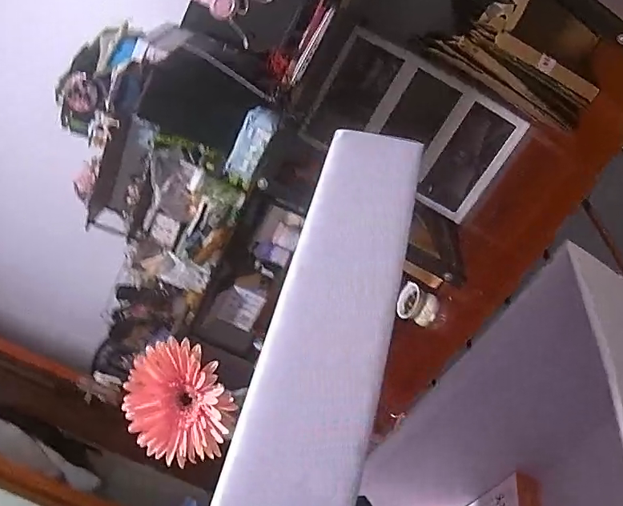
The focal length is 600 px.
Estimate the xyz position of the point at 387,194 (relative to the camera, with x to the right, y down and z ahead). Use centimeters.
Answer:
(2.2, -1.8, 17.6)

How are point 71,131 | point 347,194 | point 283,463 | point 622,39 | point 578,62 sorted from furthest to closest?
point 71,131, point 578,62, point 622,39, point 347,194, point 283,463

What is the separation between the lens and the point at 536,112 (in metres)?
1.629

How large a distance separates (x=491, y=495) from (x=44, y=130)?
2.312 metres

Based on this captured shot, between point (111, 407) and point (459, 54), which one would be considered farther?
point (111, 407)

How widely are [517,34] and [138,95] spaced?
1131mm

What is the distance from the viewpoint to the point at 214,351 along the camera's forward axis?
2802 mm

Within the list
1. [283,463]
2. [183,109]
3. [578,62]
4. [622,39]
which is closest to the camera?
[283,463]

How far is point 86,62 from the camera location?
197.2 centimetres

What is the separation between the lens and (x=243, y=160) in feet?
5.542

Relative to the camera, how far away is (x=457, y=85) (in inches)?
72.00

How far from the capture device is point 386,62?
183.1 cm

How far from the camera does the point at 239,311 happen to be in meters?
2.195

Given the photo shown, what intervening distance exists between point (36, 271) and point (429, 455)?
2628mm

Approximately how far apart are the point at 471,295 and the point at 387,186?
164.8cm

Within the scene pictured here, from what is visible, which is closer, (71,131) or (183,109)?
(183,109)

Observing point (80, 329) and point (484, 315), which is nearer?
point (484, 315)

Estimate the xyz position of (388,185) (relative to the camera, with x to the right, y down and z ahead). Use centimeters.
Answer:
(2.3, -2.1, 17.9)

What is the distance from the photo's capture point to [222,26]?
1881 mm

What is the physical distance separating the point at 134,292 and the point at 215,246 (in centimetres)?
57.4

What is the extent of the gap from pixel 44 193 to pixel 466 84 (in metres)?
1.732

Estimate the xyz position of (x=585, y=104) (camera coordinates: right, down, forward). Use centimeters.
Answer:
(76.1, -44.4, 151.5)

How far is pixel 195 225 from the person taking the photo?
2.066 m
